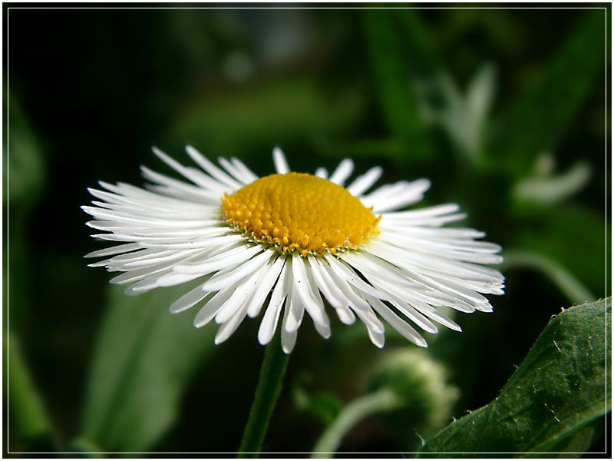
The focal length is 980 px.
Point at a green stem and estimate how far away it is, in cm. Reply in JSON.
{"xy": [263, 399], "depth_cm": 4.4}
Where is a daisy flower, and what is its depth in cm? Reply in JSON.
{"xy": [295, 247], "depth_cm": 4.9}
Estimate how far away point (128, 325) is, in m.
0.070
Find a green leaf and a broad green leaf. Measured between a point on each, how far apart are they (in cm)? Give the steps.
Green leaf: at (141, 369), depth ≈ 6.9 cm
Broad green leaf: at (543, 392), depth ≈ 4.3 cm
Gap across the image ≈ 2.2 cm
Depth gap = 6.9 − 4.3 = 2.6 cm
Distance = √(gap across the image² + depth gap²) = √(2.2² + 2.6²) = 3.4 cm
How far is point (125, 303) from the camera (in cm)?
7.1
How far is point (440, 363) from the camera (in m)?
0.062
